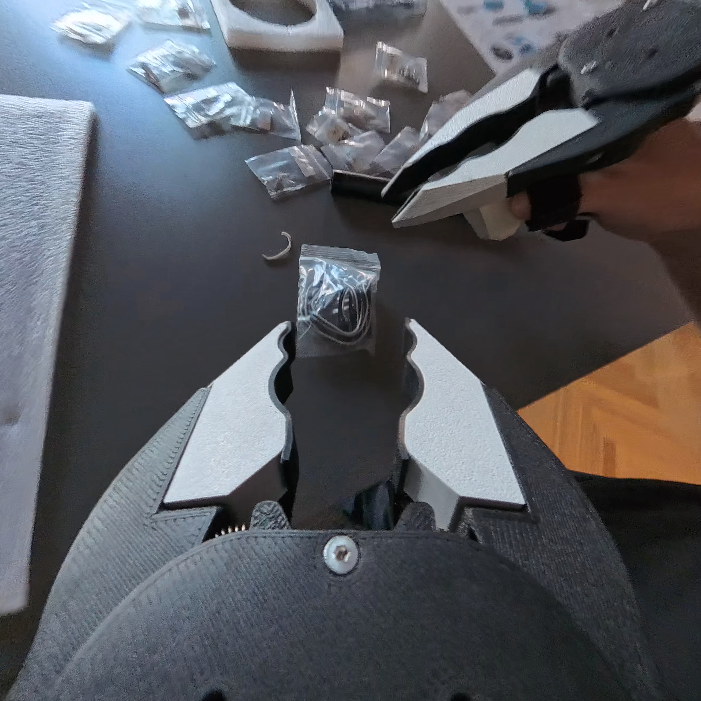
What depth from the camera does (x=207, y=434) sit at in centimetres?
7.8

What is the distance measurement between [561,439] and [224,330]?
5.382 ft

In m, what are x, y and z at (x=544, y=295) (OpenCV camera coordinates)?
(0.164, -0.047, 0.249)

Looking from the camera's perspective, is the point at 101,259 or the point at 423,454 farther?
the point at 101,259

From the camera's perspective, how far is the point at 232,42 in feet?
0.90

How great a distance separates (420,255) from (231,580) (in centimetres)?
23.5

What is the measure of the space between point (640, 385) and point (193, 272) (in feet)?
7.11

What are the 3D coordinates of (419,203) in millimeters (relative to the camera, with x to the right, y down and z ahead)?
(41, -87, 173)

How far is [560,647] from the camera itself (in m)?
0.04

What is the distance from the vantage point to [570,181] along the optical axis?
15.8cm

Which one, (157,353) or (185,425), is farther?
(157,353)

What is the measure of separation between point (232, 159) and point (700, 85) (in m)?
0.27

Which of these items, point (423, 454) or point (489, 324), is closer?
point (423, 454)

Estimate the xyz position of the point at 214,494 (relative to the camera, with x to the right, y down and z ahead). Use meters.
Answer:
(-0.029, 0.031, 0.063)

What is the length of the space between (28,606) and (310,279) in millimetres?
207

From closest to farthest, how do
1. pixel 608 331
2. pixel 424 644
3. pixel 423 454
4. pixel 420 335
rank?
pixel 424 644
pixel 423 454
pixel 420 335
pixel 608 331

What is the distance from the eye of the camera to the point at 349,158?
0.26 metres

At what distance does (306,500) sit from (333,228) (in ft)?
0.63

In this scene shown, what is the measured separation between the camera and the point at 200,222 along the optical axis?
0.21 metres

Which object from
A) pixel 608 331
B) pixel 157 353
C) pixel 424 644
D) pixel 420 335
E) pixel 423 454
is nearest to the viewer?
pixel 424 644

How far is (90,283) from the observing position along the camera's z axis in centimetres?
18.0

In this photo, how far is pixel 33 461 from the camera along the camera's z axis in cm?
14.1

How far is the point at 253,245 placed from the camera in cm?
21.1
